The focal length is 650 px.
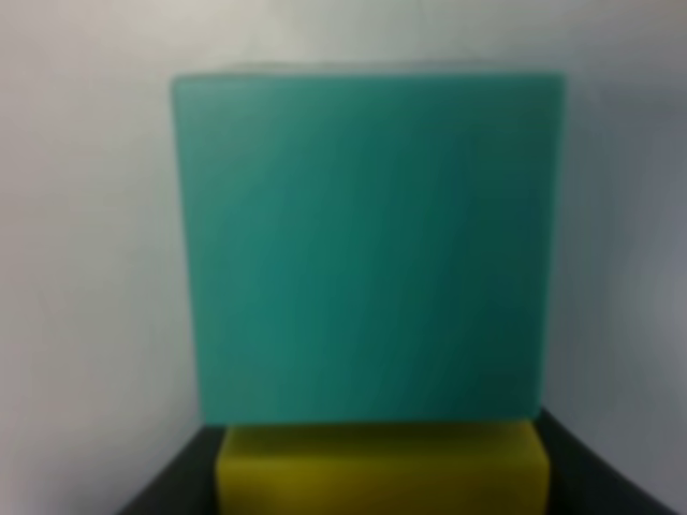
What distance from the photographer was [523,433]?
3.76 inches

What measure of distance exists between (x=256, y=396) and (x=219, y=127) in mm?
34

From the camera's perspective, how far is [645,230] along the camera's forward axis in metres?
0.106

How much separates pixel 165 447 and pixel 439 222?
0.062 meters

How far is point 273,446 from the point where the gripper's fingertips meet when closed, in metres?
0.030

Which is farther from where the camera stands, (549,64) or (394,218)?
(549,64)

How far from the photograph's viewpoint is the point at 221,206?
0.245ft

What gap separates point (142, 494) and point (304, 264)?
1.90 inches

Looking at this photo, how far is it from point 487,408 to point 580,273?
0.035 metres

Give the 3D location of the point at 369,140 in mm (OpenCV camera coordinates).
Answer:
(3, -13, 73)

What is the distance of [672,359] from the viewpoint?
4.45 inches

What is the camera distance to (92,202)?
0.103 meters

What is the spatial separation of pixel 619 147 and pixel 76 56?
83 mm

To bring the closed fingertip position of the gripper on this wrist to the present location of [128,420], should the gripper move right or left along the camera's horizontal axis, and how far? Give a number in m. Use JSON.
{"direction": "left", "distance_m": 0.041}

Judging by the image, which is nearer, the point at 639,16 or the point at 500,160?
the point at 500,160

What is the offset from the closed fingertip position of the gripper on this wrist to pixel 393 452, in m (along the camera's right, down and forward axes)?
(0.004, -0.003, -0.029)

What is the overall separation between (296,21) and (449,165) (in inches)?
1.47

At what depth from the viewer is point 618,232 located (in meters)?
0.106

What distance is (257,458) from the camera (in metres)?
0.091

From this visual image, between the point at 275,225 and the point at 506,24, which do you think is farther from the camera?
the point at 506,24

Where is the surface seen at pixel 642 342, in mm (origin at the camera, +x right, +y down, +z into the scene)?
(50, 14, 112)

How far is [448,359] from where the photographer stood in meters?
0.084

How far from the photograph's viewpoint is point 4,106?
0.099 meters

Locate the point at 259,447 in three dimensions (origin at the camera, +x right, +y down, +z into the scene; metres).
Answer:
(-0.012, 0.027, 0.093)
